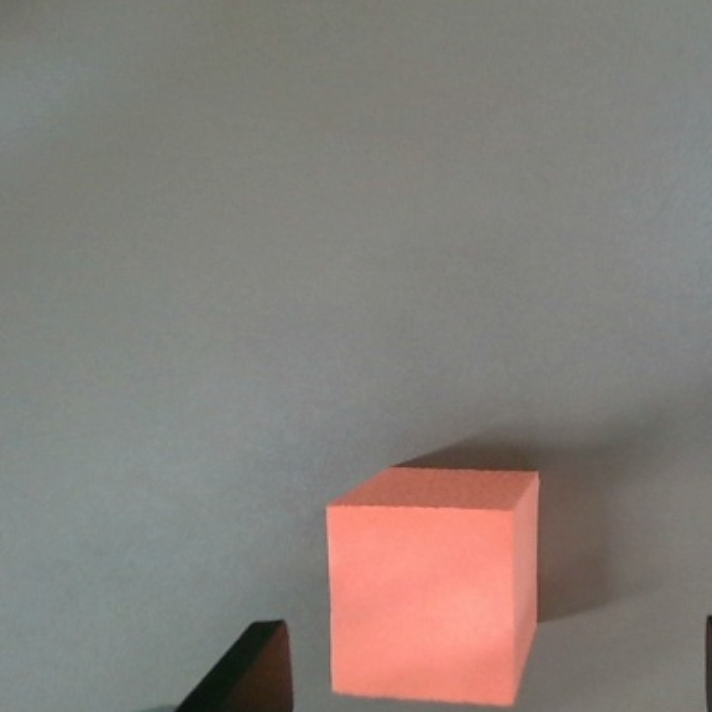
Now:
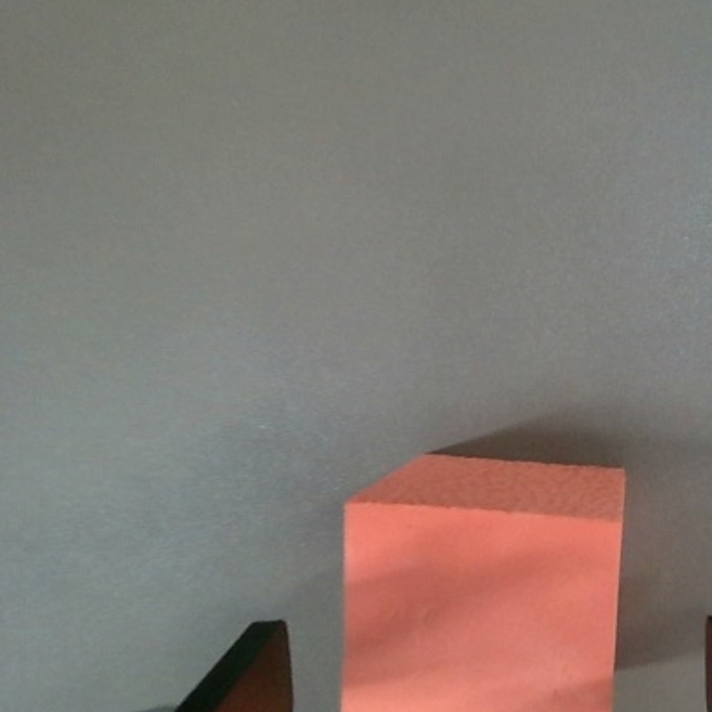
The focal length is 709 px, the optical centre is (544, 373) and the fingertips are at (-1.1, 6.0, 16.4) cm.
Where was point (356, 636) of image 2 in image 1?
[339, 605]
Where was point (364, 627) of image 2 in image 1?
[344, 598]
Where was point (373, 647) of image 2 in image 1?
[352, 612]
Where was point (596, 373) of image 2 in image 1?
[514, 400]
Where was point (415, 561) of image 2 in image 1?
[373, 544]
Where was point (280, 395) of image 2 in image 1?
[280, 427]
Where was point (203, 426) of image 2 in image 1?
[223, 453]
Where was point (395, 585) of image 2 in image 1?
[361, 561]
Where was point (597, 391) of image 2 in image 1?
[515, 414]
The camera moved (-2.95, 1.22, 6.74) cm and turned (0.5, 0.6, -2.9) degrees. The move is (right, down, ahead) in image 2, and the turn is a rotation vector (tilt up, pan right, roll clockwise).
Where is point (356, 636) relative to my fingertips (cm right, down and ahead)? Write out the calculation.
Match in image 1: (339, 605)
Lens distortion: small
Without the rotation = (339, 605) rotated by (-0.5, -0.6, 2.9) degrees = (319, 602)
Shift in x = 319 - 356 = -37 px
Pixels from centre = 319 - 544 = -225 px
Depth = (focal length * move right - pixels from centre * move ahead) / shift = (709 * (-2.95) - (-225) * 6.74) / (-37) = (-2091.55 - (-1516.5)) / (-37) = -575.05 / (-37) = 15.5 cm
Right of the camera = (x - centre x) * depth / focal length = (356 - 544) * 15.5 / 709 = -4.1 cm
Down from the camera = (y - centre y) * depth / focal length = (636 - 373) * 15.5 / 709 = 5.7 cm
From the fingertips = (right, down, depth) - fingertips = (-4.1, 5.7, 15.5) - (-1.1, 6.0, 16.4) = (-3.0, -0.3, -0.9) cm
Between the fingers? maybe
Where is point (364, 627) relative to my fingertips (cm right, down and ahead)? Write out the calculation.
Match in image 1: (344, 598)
Lens distortion: small
Without the rotation = (344, 598) rotated by (-0.5, -0.6, 2.9) degrees = (324, 595)
Shift in x = 324 - 364 = -40 px
Pixels from centre = 324 - 544 = -220 px
Depth = (focal length * move right - pixels from centre * move ahead) / shift = (709 * (-2.95) - (-220) * 6.74) / (-40) = (-2091.55 - (-1482.8)) / (-40) = -608.75 / (-40) = 15.2 cm
Right of the camera = (x - centre x) * depth / focal length = (364 - 544) * 15.2 / 709 = -3.9 cm
Down from the camera = (y - centre y) * depth / focal length = (627 - 373) * 15.2 / 709 = 5.4 cm
From the fingertips = (right, down, depth) - fingertips = (-3.9, 5.4, 15.2) - (-1.1, 6.0, 16.4) = (-2.8, -0.6, -1.2) cm
Between the fingers? maybe
